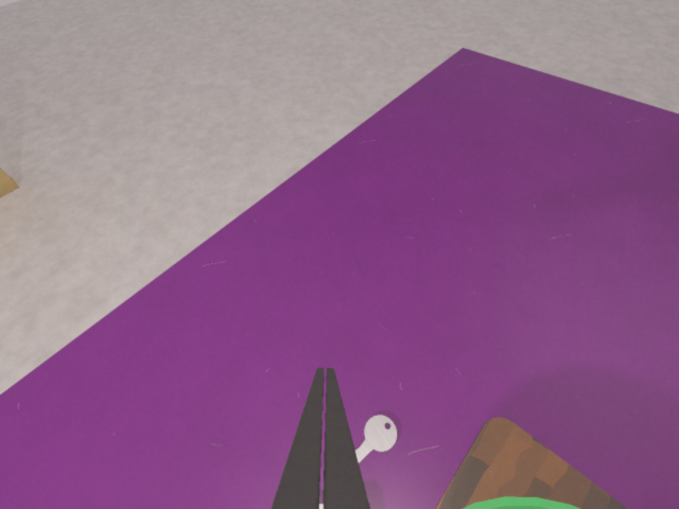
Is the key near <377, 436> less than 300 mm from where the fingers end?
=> Yes
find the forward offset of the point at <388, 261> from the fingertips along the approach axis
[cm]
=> 18.2 cm
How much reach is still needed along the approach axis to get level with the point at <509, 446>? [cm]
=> 7.2 cm
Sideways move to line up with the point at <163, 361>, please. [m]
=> Left by 0.121 m
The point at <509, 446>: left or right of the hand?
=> Right
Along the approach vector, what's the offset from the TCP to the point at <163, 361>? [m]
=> 0.126 m
